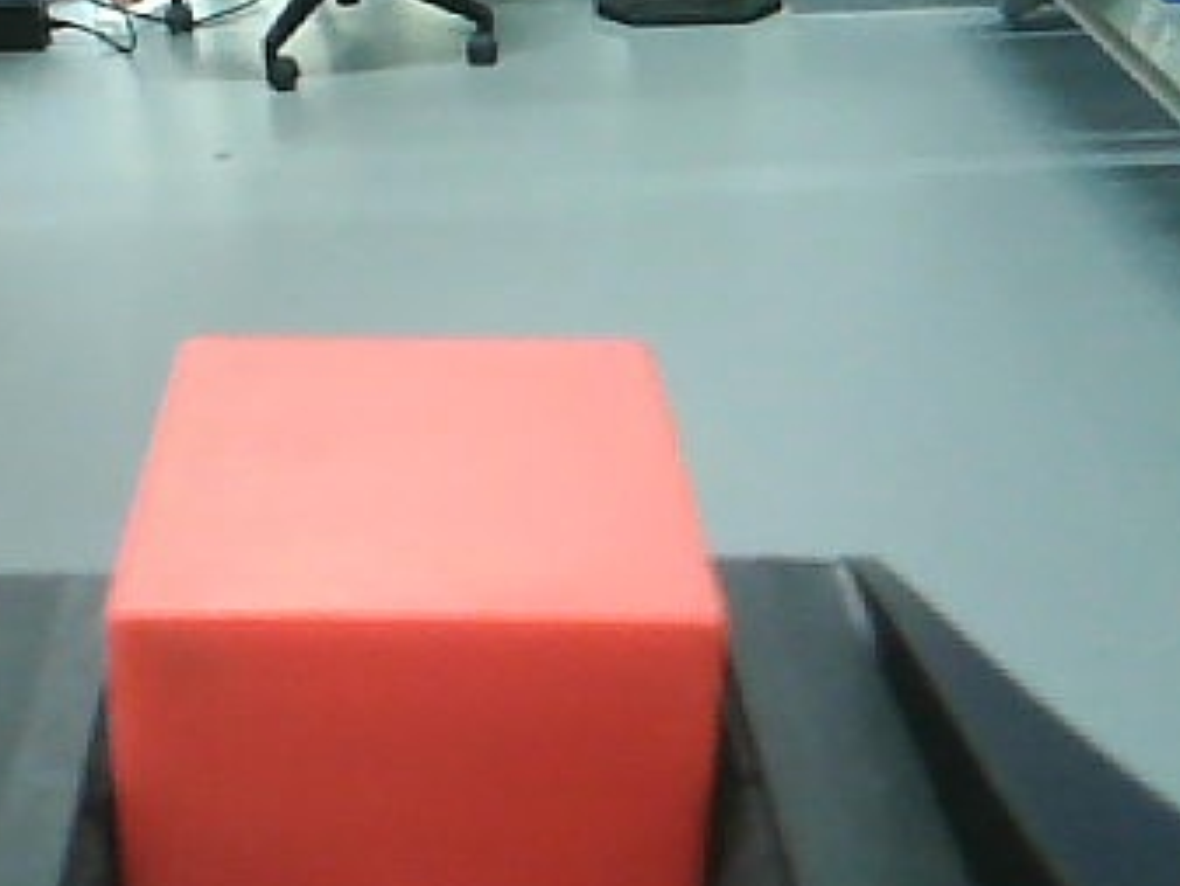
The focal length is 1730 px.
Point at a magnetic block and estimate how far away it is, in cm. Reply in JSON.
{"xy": [418, 618], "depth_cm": 10.4}
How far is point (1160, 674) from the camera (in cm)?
153.3
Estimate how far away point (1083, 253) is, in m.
2.228
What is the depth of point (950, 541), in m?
1.716
